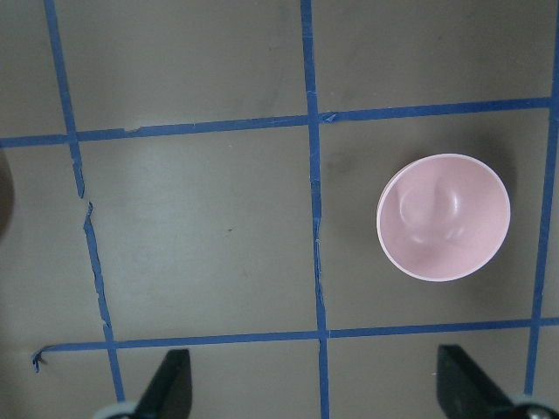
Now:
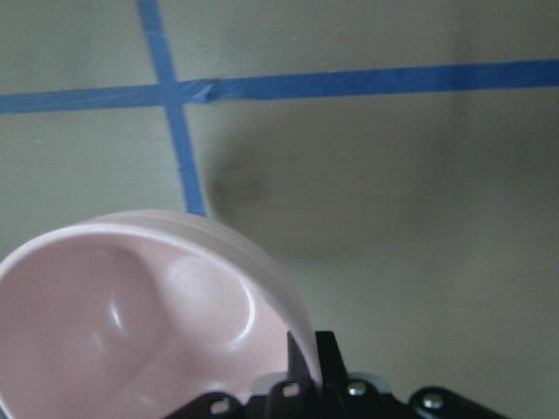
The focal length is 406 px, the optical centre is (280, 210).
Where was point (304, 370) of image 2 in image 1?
on the gripper
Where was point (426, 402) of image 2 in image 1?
on the gripper
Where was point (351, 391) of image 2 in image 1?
on the gripper
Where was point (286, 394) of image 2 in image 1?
on the gripper
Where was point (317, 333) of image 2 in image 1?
on the gripper
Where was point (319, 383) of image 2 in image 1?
on the gripper
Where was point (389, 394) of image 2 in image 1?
on the gripper
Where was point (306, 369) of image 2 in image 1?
on the gripper
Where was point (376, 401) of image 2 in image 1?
on the gripper
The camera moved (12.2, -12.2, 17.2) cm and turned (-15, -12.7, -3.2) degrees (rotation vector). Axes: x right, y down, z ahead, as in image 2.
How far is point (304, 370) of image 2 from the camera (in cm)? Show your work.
Same point in image 1: it moves with the camera, so can't triangulate
Depth by eye ≈ 12.7 cm
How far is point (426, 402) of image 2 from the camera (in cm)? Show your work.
Same point in image 1: it moves with the camera, so can't triangulate
Depth by eye ≈ 10.4 cm
